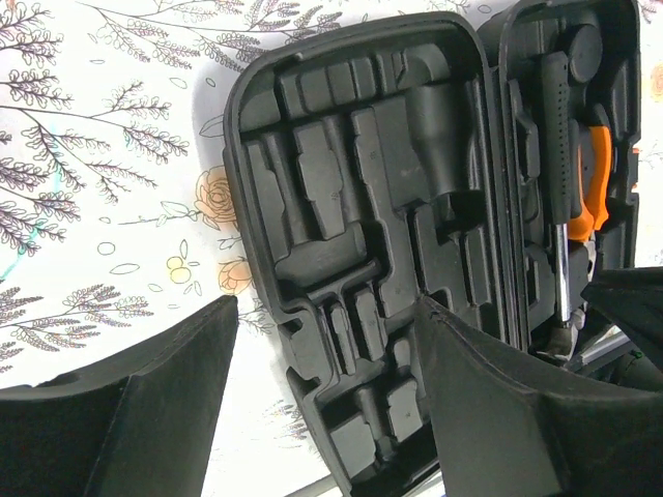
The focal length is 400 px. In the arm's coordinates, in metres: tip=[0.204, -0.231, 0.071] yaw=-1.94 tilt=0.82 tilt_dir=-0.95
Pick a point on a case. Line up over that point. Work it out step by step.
Case: pixel (383, 150)
Going straight down, the gripper lands at: (284, 280)
Offset right in the image ≈ 0.055 m
Offset up in the image ≈ 0.057 m
Image right, in the arm's axes = (cos(yaw), sin(yaw)) = (cos(-1.94), sin(-1.94)) = (-0.361, -0.933)
Image up, in the arm's axes = (-sin(yaw), cos(yaw)) = (0.933, -0.361)
Move = offset right × image right + offset up × image up = 0.055 × (-0.361, -0.933) + 0.057 × (0.933, -0.361) = (0.033, -0.072) m
Goal = tip + move = (0.204, -0.231) + (0.033, -0.072) = (0.237, -0.303) m
Distance to move = √(0.033² + (-0.072)²) = 0.079 m
Lined up already (within 0.02 m)? 0.079 ≥ 0.02, so no
